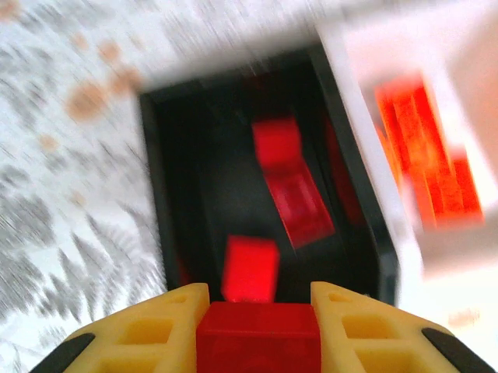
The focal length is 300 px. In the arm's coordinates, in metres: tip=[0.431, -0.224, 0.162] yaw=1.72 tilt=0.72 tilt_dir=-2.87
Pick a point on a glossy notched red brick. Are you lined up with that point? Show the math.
Glossy notched red brick: at (243, 337)
Where the gripper would land if it went straight down: (257, 297)
Offset right in the image ≈ 0.000 m
Offset up in the image ≈ -0.005 m
Image right, in the arm's axes = (cos(yaw), sin(yaw)) = (cos(1.72), sin(1.72)) = (-0.149, 0.989)
Image up, in the arm's axes = (-sin(yaw), cos(yaw)) = (-0.989, -0.149)
Move = offset right × image right + offset up × image up = 0.000 × (-0.149, 0.989) + (-0.005) × (-0.989, -0.149) = (0.005, 0.001) m
New position = tip + move = (0.431, -0.224) + (0.005, 0.001) = (0.436, -0.223) m
Length of the move = √(0.005² + 0.001²) = 0.005 m
Lined up (within 0.02 m)? 0.005 < 0.02, so yes
